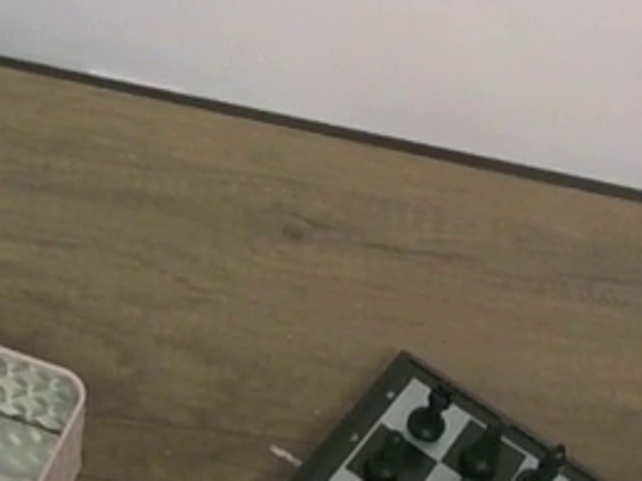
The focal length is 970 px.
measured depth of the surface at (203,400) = 45 centimeters
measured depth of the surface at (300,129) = 61 centimeters
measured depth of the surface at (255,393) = 46 centimeters
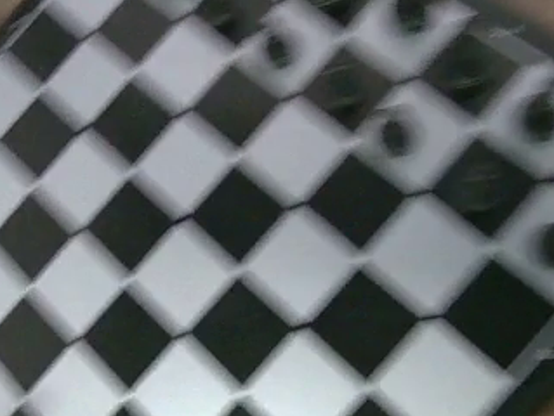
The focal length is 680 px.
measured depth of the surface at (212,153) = 27 centimeters
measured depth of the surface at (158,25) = 29 centimeters
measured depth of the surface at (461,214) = 24 centimeters
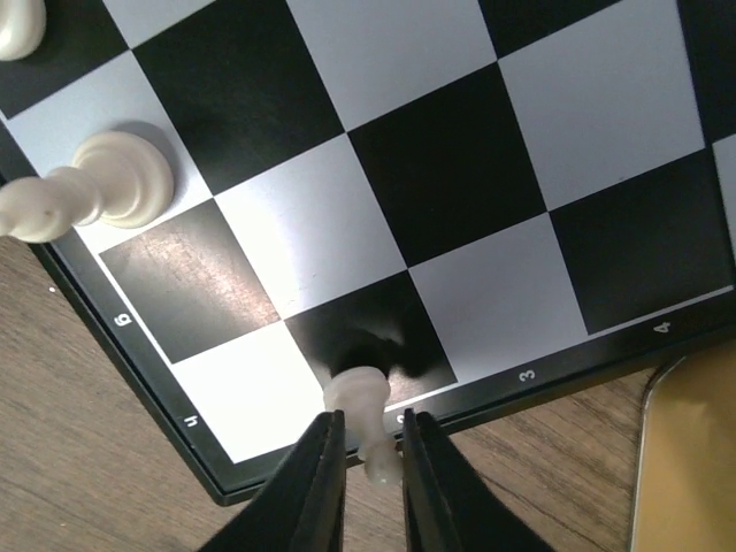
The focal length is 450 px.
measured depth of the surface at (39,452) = 14 centimeters
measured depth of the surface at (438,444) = 8 centimeters
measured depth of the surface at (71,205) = 7 centimeters
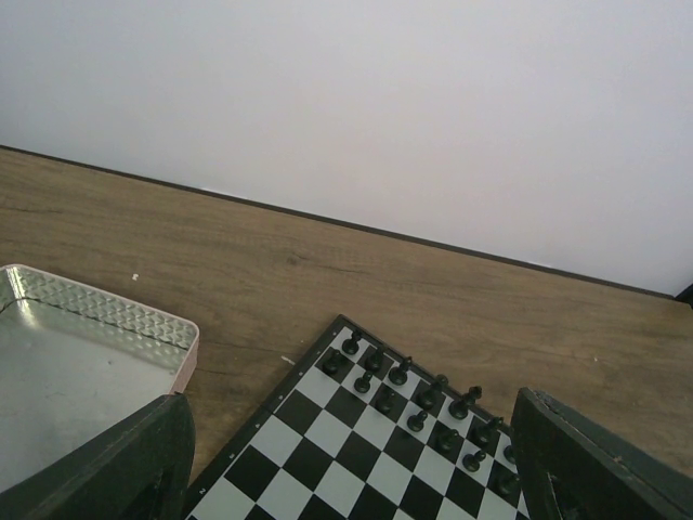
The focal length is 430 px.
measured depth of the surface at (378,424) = 39 centimeters
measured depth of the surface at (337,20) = 46 centimeters
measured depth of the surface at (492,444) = 41 centimeters
